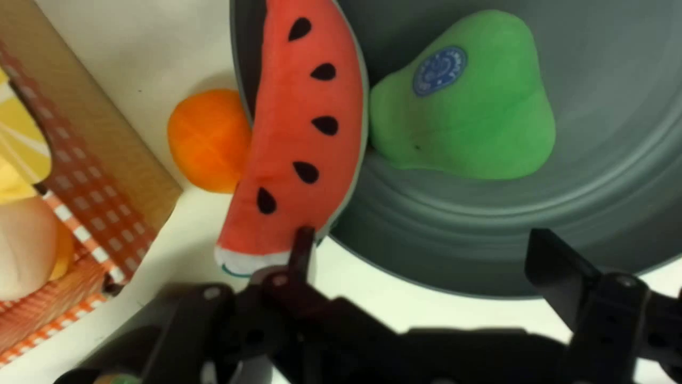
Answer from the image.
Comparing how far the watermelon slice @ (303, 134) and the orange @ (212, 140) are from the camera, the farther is the orange.
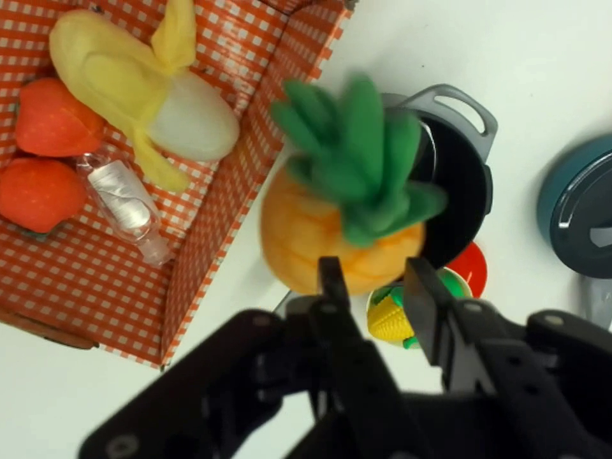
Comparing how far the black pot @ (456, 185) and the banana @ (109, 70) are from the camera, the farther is the black pot.
